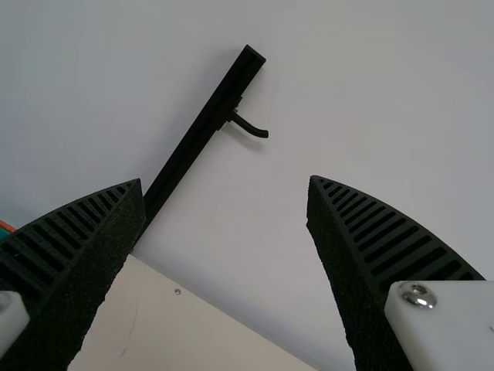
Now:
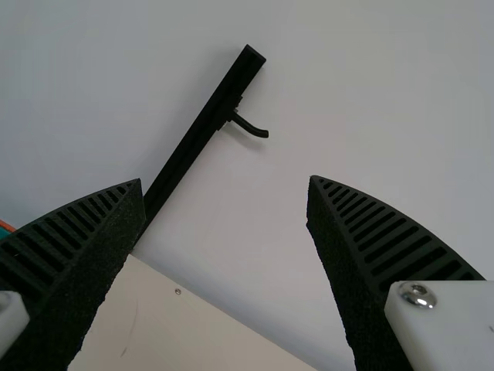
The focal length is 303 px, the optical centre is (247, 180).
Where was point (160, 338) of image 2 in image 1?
[160, 338]
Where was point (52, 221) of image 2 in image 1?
on the gripper
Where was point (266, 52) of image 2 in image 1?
[265, 52]
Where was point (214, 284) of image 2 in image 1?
[214, 285]
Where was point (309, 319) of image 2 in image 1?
[309, 319]
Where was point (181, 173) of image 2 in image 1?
[181, 173]
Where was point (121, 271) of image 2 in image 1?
[121, 271]
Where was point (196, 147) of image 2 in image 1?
[196, 147]
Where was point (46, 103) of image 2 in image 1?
[46, 104]
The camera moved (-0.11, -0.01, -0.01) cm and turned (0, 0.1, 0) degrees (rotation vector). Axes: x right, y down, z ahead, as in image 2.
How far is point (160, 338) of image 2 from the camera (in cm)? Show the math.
In image 1: (160, 338)
Lens distortion: small
Corrected for the turn = (160, 338) rotated by (0, -0.1, 0) degrees = (159, 338)
Disparity in x = 159 - 160 = -1 px, too small to triangulate
Estimated depth ~ 51.1 cm
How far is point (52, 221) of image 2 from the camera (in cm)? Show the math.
In image 1: it moves with the camera, so can't triangulate
Estimated depth ~ 9.0 cm
